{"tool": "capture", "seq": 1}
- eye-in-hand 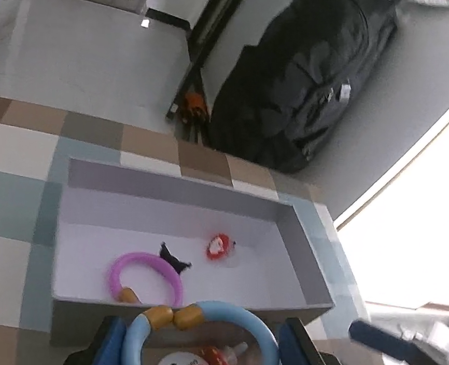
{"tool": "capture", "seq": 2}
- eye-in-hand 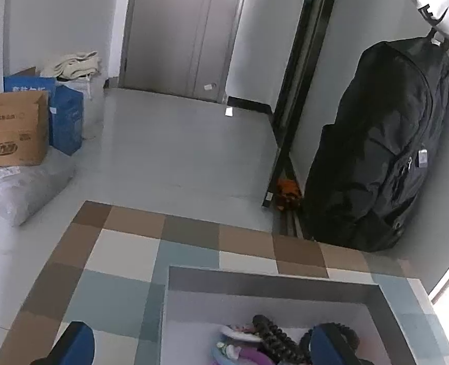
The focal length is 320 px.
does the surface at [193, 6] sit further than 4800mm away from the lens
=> No.
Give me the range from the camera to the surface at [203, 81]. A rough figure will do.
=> Approx. 2435mm.
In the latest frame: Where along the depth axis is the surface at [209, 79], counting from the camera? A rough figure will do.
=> Approx. 2427mm.
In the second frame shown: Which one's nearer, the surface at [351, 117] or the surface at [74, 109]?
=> The surface at [351, 117].
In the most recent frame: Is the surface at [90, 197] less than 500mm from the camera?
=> No.
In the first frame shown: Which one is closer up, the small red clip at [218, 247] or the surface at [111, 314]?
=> The surface at [111, 314].
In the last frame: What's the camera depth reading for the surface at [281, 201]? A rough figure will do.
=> Approx. 1215mm.
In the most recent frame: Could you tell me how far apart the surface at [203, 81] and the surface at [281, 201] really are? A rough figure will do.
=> Approx. 1543mm.
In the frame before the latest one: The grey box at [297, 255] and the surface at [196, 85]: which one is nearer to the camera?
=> The grey box at [297, 255].
